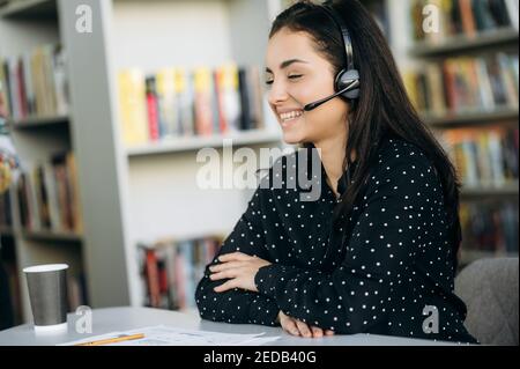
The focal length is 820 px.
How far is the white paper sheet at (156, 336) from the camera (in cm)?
119.9
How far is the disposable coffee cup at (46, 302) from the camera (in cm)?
132.9
